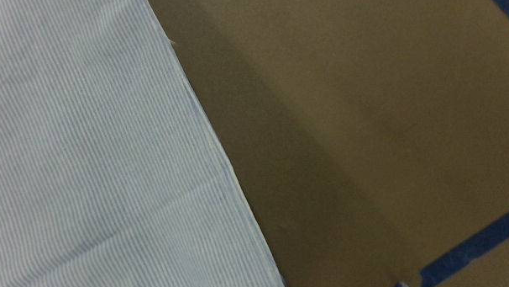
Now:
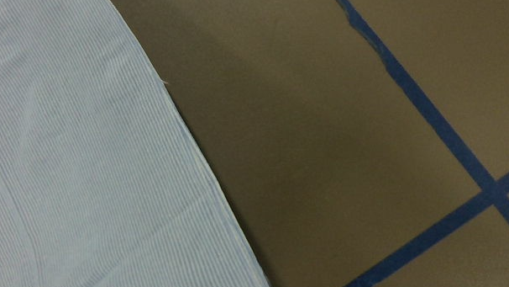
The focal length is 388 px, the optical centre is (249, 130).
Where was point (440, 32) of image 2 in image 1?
out of view
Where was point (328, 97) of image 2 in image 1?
[409, 25]
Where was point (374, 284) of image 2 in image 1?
[470, 259]
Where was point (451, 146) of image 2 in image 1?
out of view
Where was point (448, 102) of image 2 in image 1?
out of view
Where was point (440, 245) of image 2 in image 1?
out of view
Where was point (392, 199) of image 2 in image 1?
[493, 152]
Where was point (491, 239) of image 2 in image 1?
out of view
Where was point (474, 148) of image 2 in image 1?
out of view
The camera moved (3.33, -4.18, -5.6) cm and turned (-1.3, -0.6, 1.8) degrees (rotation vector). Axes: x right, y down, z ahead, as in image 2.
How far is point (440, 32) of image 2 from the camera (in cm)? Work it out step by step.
Same point in image 1: out of view, so can't triangulate
Estimated depth ≈ 25.6 cm
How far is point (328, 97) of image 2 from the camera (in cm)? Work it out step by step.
Same point in image 1: (409, 25)
Lens distortion: small
Corrected for the turn = (409, 25) rotated by (1.3, 0.6, -1.8) degrees = (411, 10)
Shift in y = 10 - 97 = -87 px
Pixels from centre = 10 - 130 = -120 px
Depth = (focal length × move down - pixels from centre × move ahead) / shift = (388 × (-4.18) - (-120) × (-5.6)) / (-87) = (-1621.84 - 672) / (-87) = -2293.84 / (-87) = 26.4 cm
